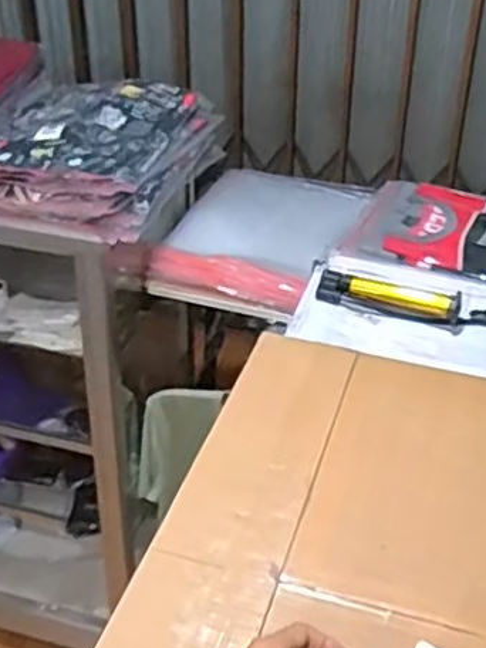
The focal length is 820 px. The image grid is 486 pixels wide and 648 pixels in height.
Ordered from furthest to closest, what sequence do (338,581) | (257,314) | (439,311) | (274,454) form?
(257,314)
(439,311)
(274,454)
(338,581)

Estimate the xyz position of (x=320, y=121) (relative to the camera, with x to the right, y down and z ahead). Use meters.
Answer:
(0.217, -0.568, 2.270)

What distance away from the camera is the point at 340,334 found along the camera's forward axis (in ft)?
3.529

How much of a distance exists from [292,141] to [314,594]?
1767 millimetres

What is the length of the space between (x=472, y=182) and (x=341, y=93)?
0.431 m

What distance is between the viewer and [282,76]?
2.241 m

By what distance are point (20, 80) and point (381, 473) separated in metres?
0.906

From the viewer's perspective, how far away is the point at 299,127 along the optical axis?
2292 mm

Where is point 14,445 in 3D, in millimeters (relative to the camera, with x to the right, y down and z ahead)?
(-447, 238, 1636)

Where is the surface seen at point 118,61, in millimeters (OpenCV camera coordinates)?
(-369, -781, 2433)

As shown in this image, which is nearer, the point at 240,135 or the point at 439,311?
the point at 439,311

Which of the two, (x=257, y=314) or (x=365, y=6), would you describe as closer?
(x=257, y=314)

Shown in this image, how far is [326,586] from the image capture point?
29.21 inches

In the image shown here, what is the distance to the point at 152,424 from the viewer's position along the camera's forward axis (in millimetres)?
1451

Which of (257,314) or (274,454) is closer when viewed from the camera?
(274,454)

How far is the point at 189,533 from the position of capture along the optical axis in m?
0.776

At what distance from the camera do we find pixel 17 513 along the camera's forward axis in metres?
1.848

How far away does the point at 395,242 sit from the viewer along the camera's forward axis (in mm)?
1248

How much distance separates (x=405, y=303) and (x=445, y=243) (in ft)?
0.639

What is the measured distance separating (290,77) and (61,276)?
112.7 cm

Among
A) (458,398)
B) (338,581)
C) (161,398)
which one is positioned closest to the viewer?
(338,581)

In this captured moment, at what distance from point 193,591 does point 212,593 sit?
0.054 ft

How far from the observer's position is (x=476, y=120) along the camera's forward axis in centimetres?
212.5
